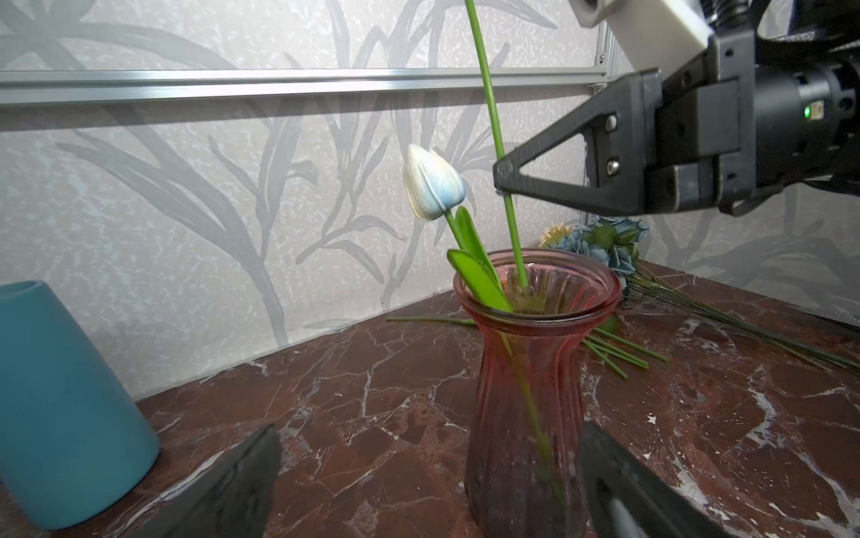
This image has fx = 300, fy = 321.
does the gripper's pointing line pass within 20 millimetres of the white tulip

No.

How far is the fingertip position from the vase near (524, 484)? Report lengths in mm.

Approximately 163 millimetres.

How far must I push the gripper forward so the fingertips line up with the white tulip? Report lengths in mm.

Approximately 115 millimetres.

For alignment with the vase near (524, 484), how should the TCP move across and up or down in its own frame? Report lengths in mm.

Right by 67 millimetres; down by 135 millimetres.

